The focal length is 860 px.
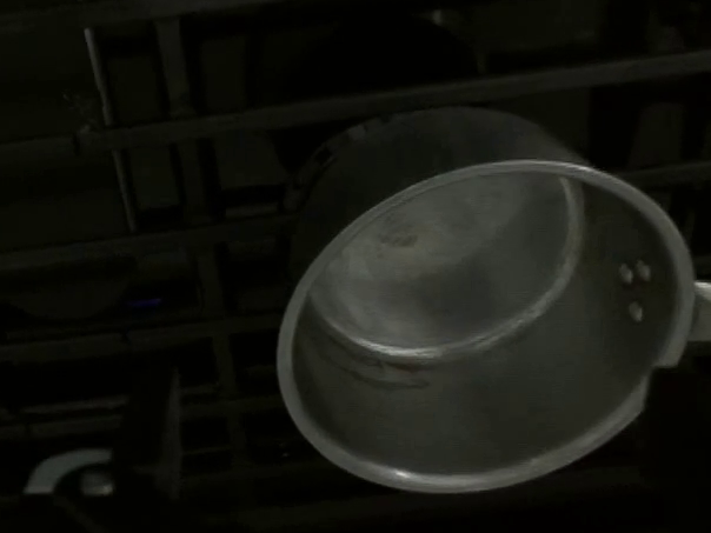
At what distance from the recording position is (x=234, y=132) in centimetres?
34.9

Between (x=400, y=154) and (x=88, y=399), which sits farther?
(x=88, y=399)

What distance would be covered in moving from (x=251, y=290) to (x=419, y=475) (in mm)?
119

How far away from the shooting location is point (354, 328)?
0.402 metres

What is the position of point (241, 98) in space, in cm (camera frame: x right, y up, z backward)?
(-4.8, 7.1, -36.4)

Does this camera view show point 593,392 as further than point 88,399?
No

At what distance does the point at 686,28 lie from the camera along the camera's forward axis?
0.386m

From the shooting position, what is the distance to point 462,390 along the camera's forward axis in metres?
0.406

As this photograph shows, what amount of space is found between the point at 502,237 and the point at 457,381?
2.75 inches

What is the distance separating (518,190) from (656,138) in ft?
0.267

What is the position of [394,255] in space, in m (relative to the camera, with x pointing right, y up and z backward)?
(0.017, 0.005, -0.399)

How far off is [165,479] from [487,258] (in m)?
0.292

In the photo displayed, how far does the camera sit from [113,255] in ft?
1.223

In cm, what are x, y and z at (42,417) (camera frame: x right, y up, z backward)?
(-16.4, -7.9, -43.5)

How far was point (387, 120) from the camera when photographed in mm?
359

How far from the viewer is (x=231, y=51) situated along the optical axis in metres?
0.353

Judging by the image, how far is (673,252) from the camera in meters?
0.328

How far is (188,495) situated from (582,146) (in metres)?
0.275

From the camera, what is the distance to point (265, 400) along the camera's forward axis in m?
0.441

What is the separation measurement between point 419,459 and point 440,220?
4.15 inches
